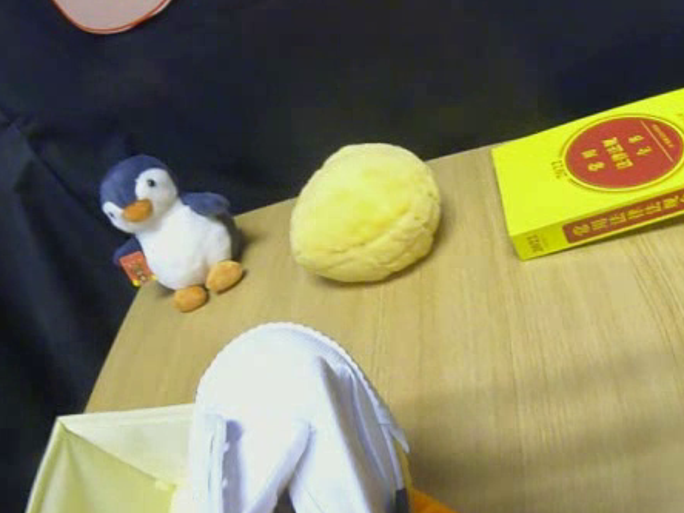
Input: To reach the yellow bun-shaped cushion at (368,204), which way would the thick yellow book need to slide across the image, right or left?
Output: left
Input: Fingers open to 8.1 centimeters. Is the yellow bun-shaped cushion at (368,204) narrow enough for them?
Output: no
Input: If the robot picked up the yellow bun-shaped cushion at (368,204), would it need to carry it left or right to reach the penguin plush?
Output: left
